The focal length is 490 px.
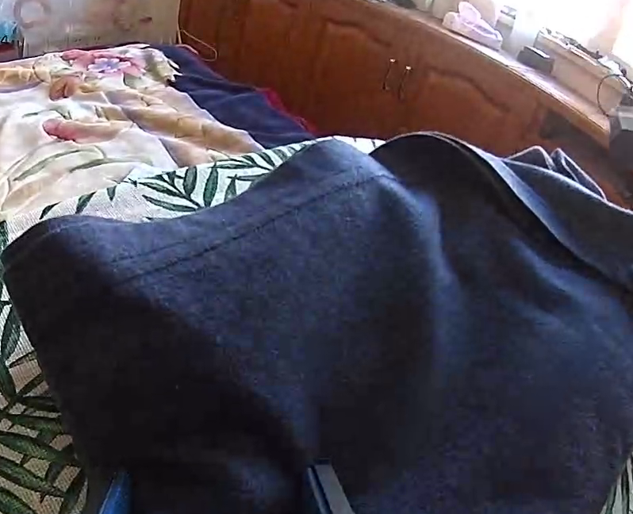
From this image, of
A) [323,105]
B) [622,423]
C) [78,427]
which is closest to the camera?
[78,427]

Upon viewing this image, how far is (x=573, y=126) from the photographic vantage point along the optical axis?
1.041m

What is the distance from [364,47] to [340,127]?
0.898 ft

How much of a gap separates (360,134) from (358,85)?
0.153 m

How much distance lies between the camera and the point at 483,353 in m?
0.151

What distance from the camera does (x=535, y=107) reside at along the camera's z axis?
1.089m

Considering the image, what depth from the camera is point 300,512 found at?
0.103 meters

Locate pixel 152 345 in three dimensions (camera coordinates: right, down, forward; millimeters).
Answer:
(-37, 19, 105)

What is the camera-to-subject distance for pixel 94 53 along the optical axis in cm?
104.5

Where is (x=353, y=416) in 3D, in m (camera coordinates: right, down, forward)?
(0.010, 0.040, 0.122)

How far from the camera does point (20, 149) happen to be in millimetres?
679

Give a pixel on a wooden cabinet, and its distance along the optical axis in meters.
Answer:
(387,58), 1.323 meters

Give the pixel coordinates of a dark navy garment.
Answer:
(354, 335)

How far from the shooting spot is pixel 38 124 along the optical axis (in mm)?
750

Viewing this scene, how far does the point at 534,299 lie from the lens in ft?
0.571

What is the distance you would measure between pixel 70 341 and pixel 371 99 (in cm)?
140.5

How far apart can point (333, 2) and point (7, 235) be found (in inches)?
56.68

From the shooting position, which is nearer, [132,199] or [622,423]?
[622,423]

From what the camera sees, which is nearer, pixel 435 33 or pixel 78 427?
pixel 78 427
